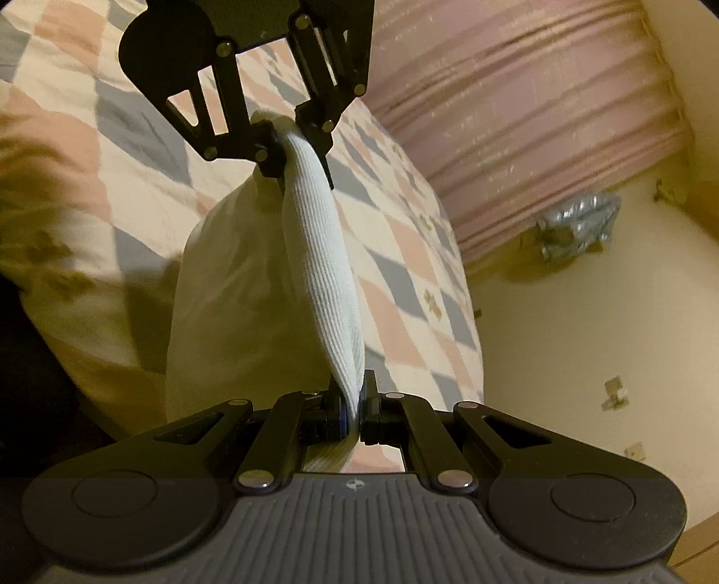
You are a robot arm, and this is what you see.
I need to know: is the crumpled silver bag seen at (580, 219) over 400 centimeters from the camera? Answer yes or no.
no

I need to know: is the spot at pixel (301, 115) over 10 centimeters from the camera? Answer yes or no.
yes

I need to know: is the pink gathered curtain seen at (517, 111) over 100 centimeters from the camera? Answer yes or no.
yes

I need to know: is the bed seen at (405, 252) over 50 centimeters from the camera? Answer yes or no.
yes

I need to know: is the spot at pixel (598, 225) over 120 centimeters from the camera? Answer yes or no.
yes

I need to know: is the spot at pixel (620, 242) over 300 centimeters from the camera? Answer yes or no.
no

